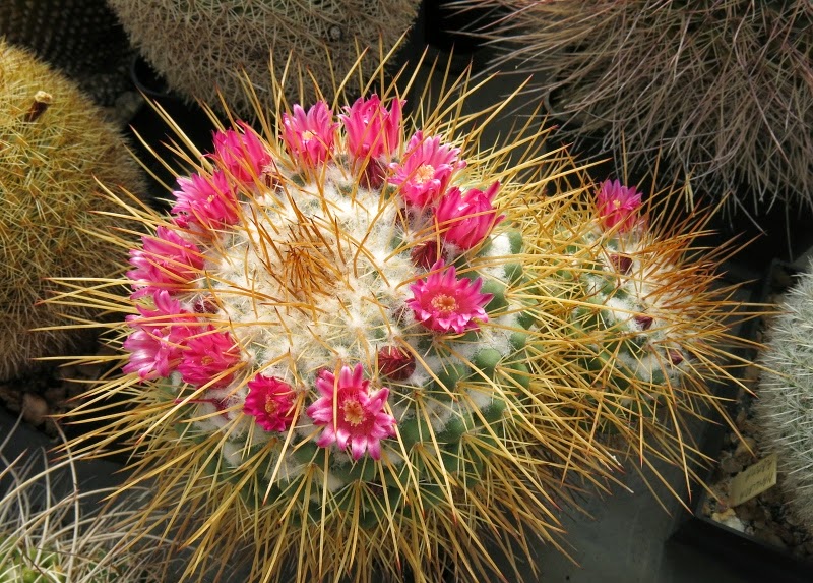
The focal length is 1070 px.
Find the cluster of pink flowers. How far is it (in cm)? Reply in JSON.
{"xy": [222, 208], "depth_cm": 26.2}
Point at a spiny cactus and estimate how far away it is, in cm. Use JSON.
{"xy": [642, 321], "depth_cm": 28.8}
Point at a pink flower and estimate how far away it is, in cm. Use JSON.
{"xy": [351, 412], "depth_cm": 23.1}
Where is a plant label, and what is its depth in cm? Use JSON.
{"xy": [753, 480], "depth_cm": 32.5}
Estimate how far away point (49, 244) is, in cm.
33.5
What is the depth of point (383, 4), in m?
0.37
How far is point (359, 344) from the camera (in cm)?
23.9
